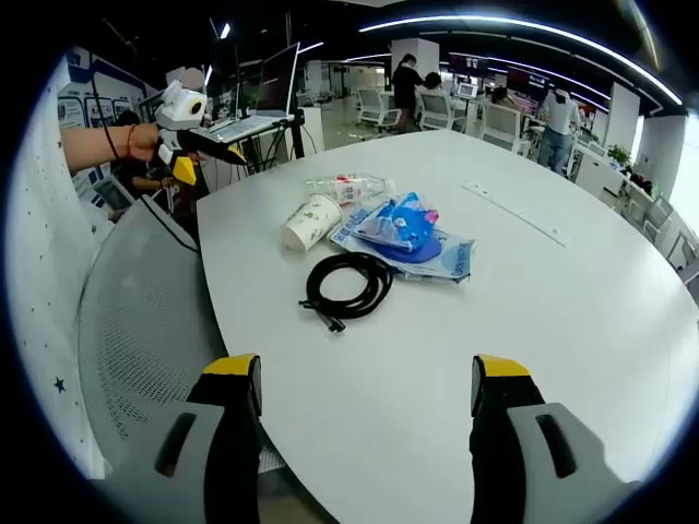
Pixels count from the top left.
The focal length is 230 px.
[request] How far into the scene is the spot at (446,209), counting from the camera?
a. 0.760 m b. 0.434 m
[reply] b. 0.434 m
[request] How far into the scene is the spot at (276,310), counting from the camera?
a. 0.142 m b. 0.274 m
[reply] b. 0.274 m
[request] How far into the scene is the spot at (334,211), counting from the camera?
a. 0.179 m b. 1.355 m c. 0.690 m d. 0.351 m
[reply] d. 0.351 m
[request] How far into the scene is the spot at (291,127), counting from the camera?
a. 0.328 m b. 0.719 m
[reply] b. 0.719 m
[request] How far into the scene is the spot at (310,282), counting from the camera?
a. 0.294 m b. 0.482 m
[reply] a. 0.294 m
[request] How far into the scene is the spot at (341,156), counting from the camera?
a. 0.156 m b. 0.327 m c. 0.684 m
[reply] c. 0.684 m
